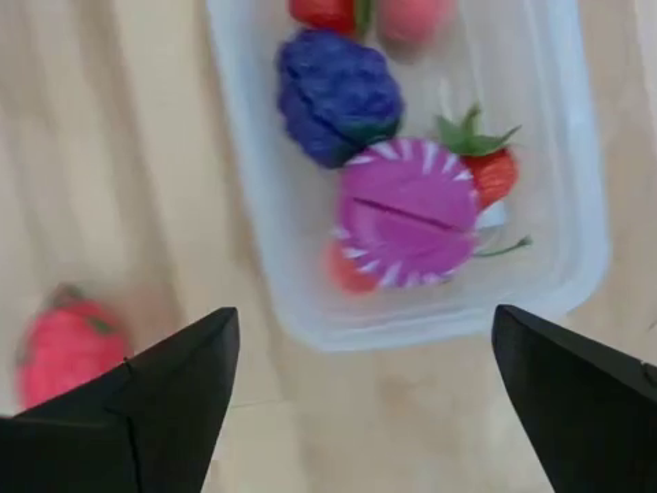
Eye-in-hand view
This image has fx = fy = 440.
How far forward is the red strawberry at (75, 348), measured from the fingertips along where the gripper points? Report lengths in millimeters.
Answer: 78 mm.
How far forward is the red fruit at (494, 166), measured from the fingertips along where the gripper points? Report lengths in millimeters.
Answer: 82 mm.
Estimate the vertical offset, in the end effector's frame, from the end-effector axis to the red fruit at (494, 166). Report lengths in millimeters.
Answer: Up by 24 mm.
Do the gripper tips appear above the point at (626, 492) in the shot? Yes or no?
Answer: Yes.
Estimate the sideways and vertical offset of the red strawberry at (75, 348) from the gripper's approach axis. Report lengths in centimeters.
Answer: Left by 12.4 cm, down by 5.9 cm.
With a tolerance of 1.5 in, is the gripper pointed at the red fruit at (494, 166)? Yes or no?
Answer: No.
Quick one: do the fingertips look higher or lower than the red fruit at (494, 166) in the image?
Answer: Lower.
